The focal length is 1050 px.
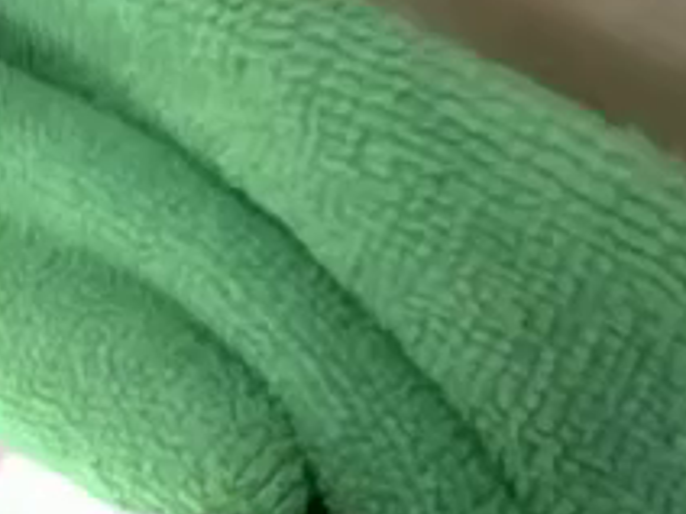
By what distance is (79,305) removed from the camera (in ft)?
0.369

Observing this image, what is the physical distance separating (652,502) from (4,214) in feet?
0.248

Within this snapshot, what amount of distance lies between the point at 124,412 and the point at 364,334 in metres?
0.026

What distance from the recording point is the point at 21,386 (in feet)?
0.367

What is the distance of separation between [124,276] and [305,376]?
2.4 centimetres

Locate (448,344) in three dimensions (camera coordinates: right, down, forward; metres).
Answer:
(0.009, 0.008, 0.101)

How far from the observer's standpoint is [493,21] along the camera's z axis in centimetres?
11.0

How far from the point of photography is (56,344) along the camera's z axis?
0.365 ft

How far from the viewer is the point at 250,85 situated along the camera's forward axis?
10.7 cm

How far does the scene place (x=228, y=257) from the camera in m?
0.108

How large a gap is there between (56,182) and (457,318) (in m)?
0.047

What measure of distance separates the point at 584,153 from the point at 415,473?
3.2cm

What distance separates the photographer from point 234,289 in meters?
0.107

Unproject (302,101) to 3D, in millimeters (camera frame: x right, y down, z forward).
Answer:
(-4, -15, 104)

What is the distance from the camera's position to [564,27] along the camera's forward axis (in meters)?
0.106

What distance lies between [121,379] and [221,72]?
0.108 ft

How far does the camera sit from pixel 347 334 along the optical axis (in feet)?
0.343

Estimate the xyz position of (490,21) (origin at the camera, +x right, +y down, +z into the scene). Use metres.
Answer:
(0.014, -0.023, 0.111)
